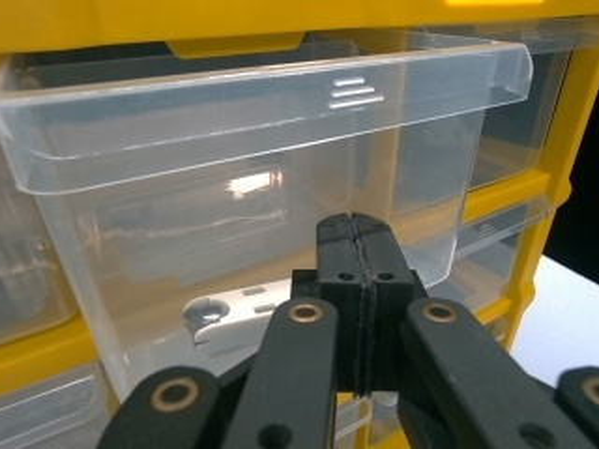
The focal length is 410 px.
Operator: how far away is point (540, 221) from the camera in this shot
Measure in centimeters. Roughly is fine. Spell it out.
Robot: Twenty-four centimetres
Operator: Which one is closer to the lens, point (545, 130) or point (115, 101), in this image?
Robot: Point (115, 101)
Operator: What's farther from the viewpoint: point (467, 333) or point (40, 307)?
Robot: Point (40, 307)
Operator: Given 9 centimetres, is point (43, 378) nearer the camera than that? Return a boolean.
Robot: False
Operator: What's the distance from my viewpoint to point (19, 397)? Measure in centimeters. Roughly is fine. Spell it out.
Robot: Thirteen centimetres
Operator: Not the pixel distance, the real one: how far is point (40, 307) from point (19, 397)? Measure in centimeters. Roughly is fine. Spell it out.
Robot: Three centimetres
